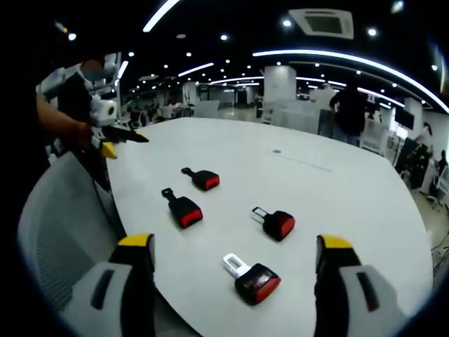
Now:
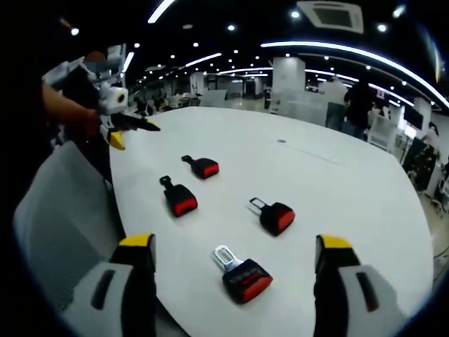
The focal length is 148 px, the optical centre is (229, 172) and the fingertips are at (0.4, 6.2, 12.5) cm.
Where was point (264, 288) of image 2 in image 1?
[273, 289]
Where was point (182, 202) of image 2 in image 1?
[188, 214]
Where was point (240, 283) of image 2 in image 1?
[252, 286]
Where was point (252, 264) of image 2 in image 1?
[262, 267]
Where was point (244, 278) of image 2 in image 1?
[256, 281]
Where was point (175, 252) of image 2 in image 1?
[185, 262]
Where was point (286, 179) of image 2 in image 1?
[284, 188]
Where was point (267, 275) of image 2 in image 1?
[276, 276]
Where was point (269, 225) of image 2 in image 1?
[272, 231]
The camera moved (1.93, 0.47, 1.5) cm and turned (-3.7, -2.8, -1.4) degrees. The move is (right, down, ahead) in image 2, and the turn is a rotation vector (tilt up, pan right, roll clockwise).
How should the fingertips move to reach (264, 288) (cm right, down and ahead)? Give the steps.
In image 1: (273, 289)
Lens distortion: too large to triangulate
Depth ~ 13.2 cm
Right of the camera ~ 4.1 cm
Down from the camera ~ 13.8 cm
From the fingertips = (right, down, depth) - fingertips = (4.1, 13.8, 13.2) - (0.4, 6.2, 12.5) = (3.7, 7.6, 0.7) cm
Is that point where the fingertips would close? no
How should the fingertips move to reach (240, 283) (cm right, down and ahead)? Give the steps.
In image 1: (252, 286)
Lens distortion: too large to triangulate
Depth ~ 13.0 cm
Right of the camera ~ 1.2 cm
Down from the camera ~ 12.2 cm
From the fingertips = (right, down, depth) - fingertips = (1.2, 12.2, 13.0) - (0.4, 6.2, 12.5) = (0.8, 6.0, 0.5) cm
Is that point where the fingertips would close? no
